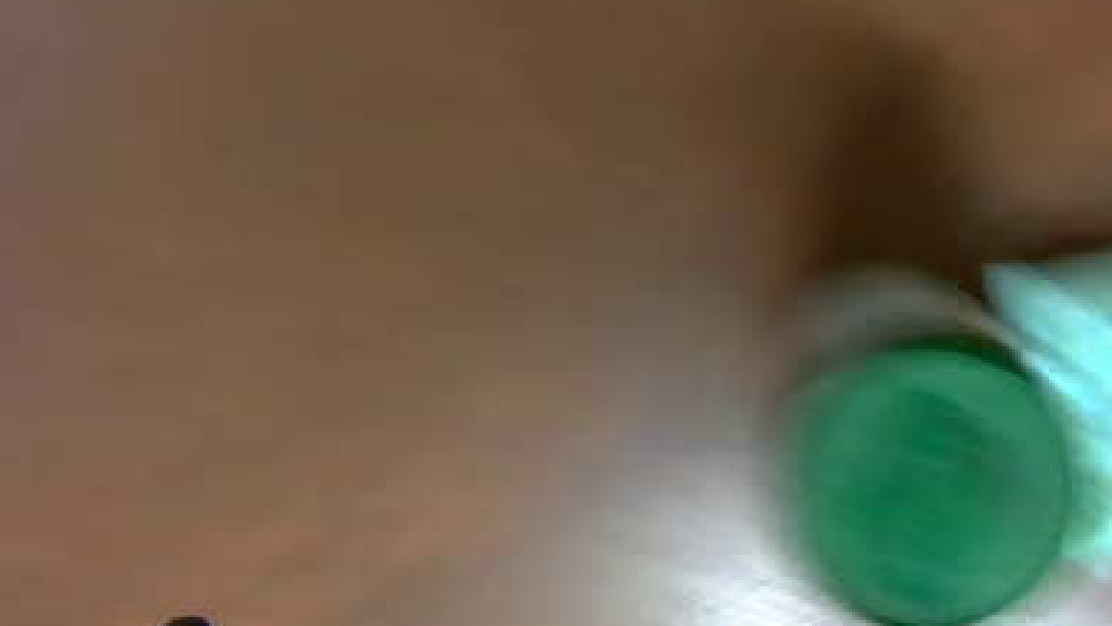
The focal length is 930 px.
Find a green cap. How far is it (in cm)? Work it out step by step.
Location: (933, 470)
Endpoints: (798, 487), (1067, 487)
Span in pixels = 1067 - 798 = 269 px
Physical span: about 5.5 cm
Depth = focal length * physical span / span in pixels = 930 * 5.5 / 269 = 19.0 cm
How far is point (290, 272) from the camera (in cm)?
28.1
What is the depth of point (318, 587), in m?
0.315
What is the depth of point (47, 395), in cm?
30.4
